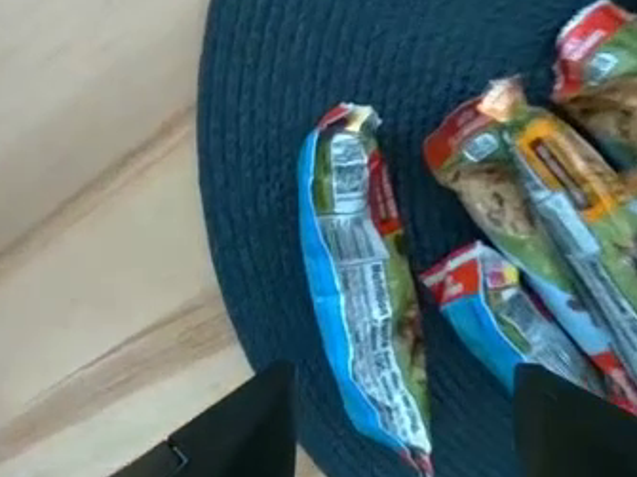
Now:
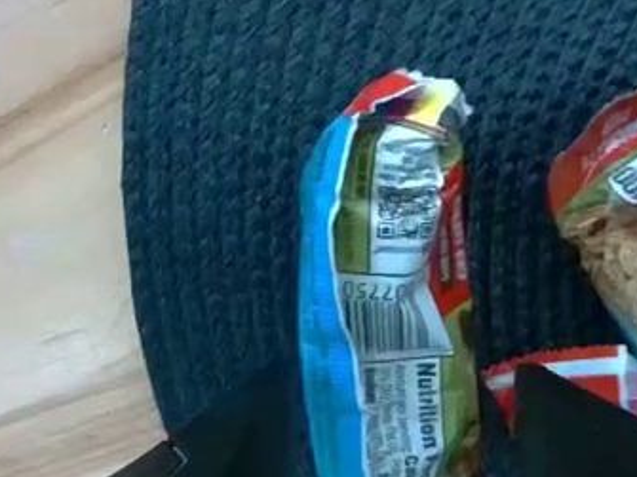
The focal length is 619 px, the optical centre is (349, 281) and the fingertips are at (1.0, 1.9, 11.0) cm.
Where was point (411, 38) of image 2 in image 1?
[352, 83]
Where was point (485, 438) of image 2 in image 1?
[422, 310]
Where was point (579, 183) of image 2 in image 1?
[448, 153]
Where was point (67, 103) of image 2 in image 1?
[168, 139]
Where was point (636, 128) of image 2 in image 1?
[477, 120]
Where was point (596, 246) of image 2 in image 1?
[457, 187]
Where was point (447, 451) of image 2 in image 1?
[395, 316]
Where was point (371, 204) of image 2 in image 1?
[331, 176]
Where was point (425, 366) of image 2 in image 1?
[375, 266]
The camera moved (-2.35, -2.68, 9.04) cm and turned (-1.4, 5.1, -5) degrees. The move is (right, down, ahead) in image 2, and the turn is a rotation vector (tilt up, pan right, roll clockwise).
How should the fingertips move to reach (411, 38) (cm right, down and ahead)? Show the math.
Match in image 1: (352, 83)
Lens distortion: small
Corrected for the turn = (352, 83) rotated by (1.4, -5.1, 5) degrees = (315, 64)
Parallax in x = 315 − 411 = -96 px
Pixels from centre = 315 − 349 = -34 px
Depth = (focal length × move right − pixels from centre × move ahead) ÷ parallax = (619 × (-2.35) − (-34) × 9.04) ÷ (-96) = (-1454.65 − (-307.36)) ÷ (-96) = -1147.29 ÷ (-96) = 12.0 cm
Right of the camera = (x − centre x) × depth ÷ focal length = (411 − 349) × 12.0 ÷ 619 = 1.2 cm
Down from the camera = (y − centre y) × depth ÷ focal length = (38 − 281) × 12.0 ÷ 619 = -4.7 cm
From the fingertips = (right, down, depth) − fingertips = (1.2, -4.7, 12.0) − (1.0, 1.9, 11.0) = (0.2, -6.6, 1.0) cm
Between the fingers? no
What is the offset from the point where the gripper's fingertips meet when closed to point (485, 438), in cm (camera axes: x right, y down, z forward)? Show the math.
Match in image 1: (422, 310)
Lens distortion: small
Corrected for the turn = (422, 310) rotated by (1.4, -5.1, 5) degrees = (364, 299)
Parallax in y = 299 − 438 = -139 px
Pixels from centre = 299 − 281 = 18 px
Depth = (focal length × move down − pixels from centre × move ahead) ÷ parallax = (619 × (-2.68) − 18 × 9.04) ÷ (-139) = (-1658.92 − 162.72) ÷ (-139) = -1821.64 ÷ (-139) = 13.1 cm
Right of the camera = (x − centre x) × depth ÷ focal length = (485 − 349) × 13.1 ÷ 619 = 2.9 cm
Down from the camera = (y − centre y) × depth ÷ focal length = (438 − 281) × 13.1 ÷ 619 = 3.3 cm
From the fingertips = (right, down, depth) − fingertips = (2.9, 3.3, 13.1) − (1.0, 1.9, 11.0) = (1.9, 1.4, 2.1) cm
Between the fingers? no
